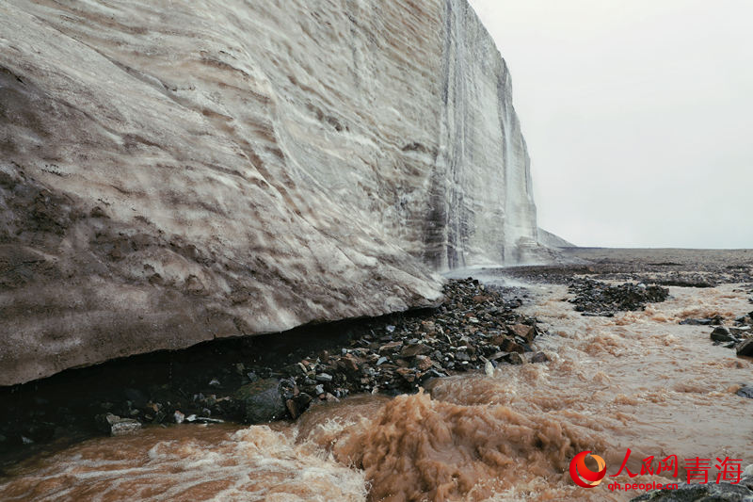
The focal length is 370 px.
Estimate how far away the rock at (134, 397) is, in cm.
343.8
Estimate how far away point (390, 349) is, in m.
5.438
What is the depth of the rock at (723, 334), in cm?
593.8
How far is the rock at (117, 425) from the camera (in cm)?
318.0
